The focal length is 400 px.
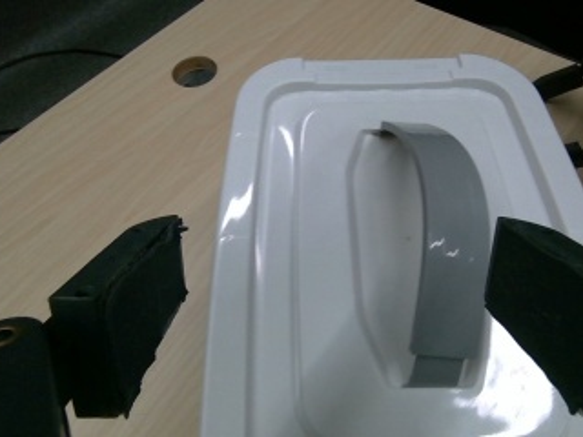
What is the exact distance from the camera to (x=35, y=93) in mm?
1352

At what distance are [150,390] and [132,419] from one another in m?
0.020

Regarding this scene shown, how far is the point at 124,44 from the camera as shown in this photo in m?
1.463

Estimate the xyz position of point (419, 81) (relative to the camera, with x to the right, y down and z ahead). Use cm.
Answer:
(7.7, -8.2, 23.5)

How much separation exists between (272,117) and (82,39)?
1.596m

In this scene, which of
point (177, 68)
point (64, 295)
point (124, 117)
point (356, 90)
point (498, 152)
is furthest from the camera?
point (177, 68)

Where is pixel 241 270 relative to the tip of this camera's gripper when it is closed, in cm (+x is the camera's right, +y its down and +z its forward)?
(-3.5, 1.6, 6.8)

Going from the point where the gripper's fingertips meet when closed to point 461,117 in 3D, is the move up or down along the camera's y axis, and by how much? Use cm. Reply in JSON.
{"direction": "up", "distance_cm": 6.7}

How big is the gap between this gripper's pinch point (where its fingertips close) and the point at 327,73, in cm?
15.5

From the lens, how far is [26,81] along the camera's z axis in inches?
54.54

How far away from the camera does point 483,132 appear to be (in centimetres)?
22.5

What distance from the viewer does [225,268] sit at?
181 millimetres

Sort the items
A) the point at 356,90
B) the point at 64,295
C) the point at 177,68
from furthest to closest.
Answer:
the point at 177,68, the point at 356,90, the point at 64,295

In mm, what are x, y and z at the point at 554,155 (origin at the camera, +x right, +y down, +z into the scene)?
(138, -33, 202)

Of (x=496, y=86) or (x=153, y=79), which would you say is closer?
(x=496, y=86)

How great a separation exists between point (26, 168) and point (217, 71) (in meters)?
0.211

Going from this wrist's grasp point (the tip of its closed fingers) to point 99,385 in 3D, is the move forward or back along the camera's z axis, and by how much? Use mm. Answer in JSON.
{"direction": "back", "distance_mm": 44}

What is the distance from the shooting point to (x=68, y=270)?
0.322 m

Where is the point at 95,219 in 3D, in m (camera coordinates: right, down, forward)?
(-0.169, 0.001, 0.345)

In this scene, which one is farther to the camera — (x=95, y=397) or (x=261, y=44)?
(x=261, y=44)

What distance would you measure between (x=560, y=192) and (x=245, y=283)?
0.161 m

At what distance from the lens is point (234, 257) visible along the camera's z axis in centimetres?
18.3

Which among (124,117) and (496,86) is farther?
(124,117)

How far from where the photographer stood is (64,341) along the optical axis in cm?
6.6

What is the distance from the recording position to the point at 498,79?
8.98 inches

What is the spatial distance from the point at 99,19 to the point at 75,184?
1.506 meters

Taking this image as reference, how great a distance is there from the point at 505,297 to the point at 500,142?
161 mm
